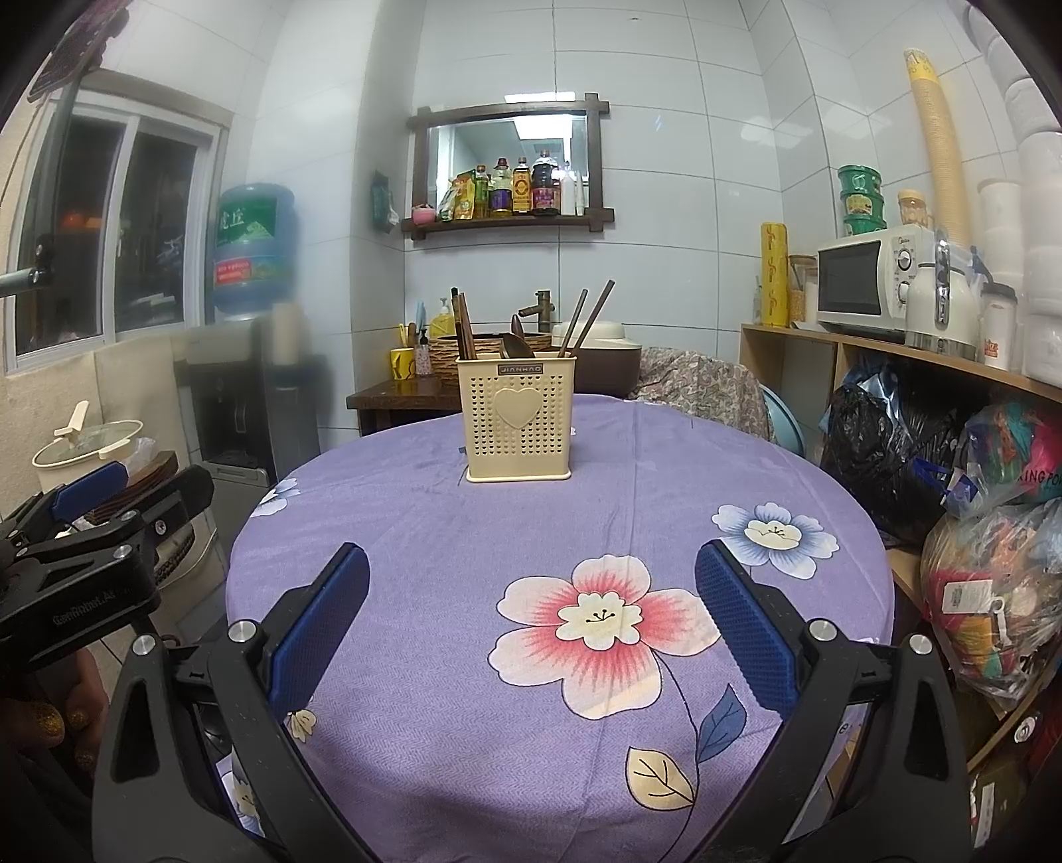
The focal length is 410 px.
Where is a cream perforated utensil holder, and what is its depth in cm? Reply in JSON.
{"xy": [514, 403], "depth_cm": 48.5}
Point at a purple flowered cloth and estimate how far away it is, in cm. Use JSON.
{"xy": [532, 690], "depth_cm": 20.9}
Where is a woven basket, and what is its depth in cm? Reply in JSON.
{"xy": [440, 348], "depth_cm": 110.8}
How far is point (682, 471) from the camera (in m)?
0.525
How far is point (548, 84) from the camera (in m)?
1.180
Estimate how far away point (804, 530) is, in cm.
35.7
